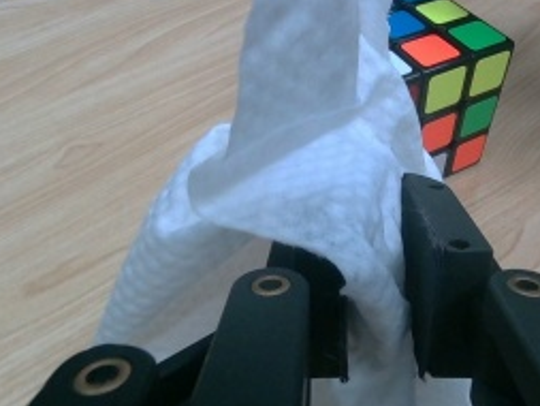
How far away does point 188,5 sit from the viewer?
29.9 cm

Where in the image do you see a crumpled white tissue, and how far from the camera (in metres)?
(304,135), 0.090 metres

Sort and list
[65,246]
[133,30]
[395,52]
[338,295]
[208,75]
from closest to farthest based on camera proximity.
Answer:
[338,295] → [395,52] → [65,246] → [208,75] → [133,30]

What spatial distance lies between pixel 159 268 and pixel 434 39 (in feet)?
0.368

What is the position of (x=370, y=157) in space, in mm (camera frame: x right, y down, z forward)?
(20, -9, 90)

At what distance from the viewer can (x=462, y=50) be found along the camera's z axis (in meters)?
0.141

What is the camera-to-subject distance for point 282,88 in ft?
0.277

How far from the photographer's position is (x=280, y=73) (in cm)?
8.3

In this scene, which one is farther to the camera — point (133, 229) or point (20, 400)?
point (133, 229)

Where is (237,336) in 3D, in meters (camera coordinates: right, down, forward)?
(-0.004, 0.018, 0.062)

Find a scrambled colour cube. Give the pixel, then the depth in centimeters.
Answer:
(447, 80), 14.1 centimeters

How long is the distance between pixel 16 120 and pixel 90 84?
0.128 ft

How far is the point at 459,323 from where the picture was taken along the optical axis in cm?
7.5

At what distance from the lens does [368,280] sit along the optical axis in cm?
7.9

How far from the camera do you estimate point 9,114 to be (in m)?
0.241

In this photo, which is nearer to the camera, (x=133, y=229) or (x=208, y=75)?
(x=133, y=229)

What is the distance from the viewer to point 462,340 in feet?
0.247
